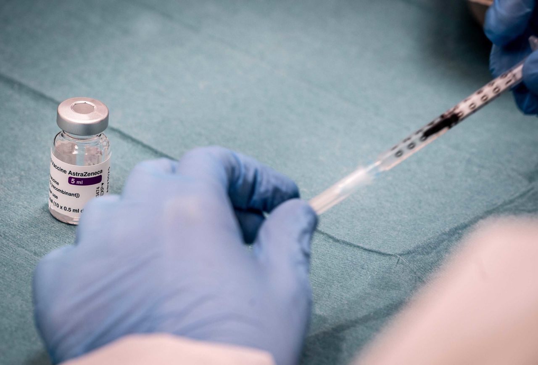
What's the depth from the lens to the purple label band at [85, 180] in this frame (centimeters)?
35.1
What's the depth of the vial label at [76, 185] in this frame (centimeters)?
35.1
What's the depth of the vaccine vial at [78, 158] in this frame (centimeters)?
36.3
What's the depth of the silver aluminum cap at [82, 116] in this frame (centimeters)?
34.4
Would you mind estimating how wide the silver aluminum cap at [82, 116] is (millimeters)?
19
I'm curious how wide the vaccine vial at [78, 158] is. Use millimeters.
24
